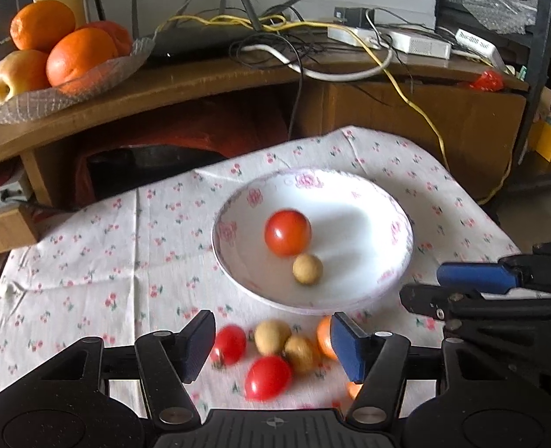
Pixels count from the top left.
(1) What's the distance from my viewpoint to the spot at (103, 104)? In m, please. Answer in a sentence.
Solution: Looking through the camera, the spot at (103, 104) is about 0.302 meters away.
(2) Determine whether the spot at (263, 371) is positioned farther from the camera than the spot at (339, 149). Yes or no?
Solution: no
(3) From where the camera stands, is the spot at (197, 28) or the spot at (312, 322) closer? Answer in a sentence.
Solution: When the spot at (197, 28) and the spot at (312, 322) are compared by distance to the camera, the closer is the spot at (312, 322).
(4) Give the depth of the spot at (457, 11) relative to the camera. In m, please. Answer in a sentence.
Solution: The depth of the spot at (457, 11) is 0.611 meters.
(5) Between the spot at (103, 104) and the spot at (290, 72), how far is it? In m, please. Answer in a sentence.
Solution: The spot at (290, 72) and the spot at (103, 104) are 0.217 meters apart.
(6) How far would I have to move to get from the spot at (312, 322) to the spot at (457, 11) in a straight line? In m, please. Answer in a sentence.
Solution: Taking depth into account, the spot at (312, 322) and the spot at (457, 11) are 0.845 meters apart.
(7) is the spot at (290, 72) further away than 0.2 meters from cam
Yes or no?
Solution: yes
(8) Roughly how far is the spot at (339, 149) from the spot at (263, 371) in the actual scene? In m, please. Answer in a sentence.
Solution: The real-world distance between the spot at (339, 149) and the spot at (263, 371) is approximately 0.303 meters.
